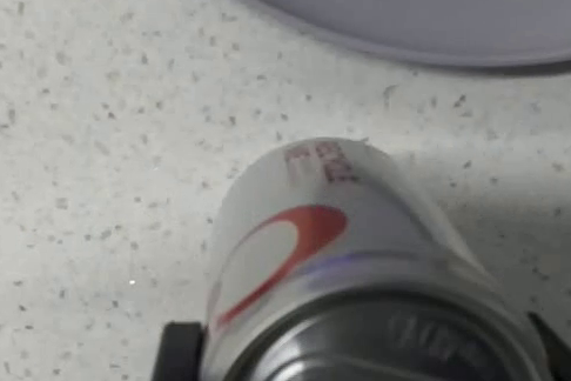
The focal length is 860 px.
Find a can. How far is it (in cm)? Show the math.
Location: (375, 374)
Opposite edges: (206, 346), (541, 346)
Span in the image = 541 - 206 = 335 px
Real span ~ 5.4 cm
Depth = focal length * real span / span in the image = 860 * 5.4 / 335 = 13.9 cm
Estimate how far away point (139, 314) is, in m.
0.285
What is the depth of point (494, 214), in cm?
26.1
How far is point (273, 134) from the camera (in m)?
0.257
